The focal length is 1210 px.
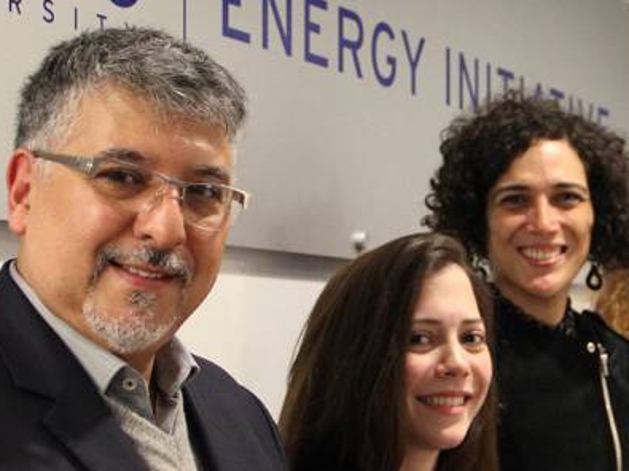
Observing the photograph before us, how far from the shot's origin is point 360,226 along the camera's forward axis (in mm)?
2198

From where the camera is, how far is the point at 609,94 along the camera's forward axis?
3.07 meters

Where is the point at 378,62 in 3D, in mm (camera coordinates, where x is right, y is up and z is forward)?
(118, 318, 2238)

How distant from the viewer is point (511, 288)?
1.96 metres

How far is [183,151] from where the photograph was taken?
3.79ft

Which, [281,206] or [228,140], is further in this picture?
[281,206]

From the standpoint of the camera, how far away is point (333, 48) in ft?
6.97

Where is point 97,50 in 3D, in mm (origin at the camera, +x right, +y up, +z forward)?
(-203, 174, 1149)

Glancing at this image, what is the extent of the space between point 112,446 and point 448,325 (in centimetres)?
67

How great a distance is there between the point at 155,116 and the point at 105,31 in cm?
11

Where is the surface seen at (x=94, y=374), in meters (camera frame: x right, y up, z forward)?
(-0.21, -0.13, 1.13)

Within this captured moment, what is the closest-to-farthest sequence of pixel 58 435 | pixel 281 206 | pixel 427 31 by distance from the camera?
pixel 58 435 → pixel 281 206 → pixel 427 31

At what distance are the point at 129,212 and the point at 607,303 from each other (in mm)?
1462

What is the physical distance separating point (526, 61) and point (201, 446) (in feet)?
5.44

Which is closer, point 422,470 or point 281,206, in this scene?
point 422,470

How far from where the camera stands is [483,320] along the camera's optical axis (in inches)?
68.0

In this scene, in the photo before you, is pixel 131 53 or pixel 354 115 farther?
pixel 354 115

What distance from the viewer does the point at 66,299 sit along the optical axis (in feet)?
3.75

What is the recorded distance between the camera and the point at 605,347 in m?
1.97

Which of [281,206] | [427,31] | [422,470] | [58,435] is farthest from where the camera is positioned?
[427,31]

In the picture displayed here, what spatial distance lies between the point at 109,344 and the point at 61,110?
0.22m

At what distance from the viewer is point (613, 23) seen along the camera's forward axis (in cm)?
310

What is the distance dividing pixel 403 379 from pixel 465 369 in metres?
0.09
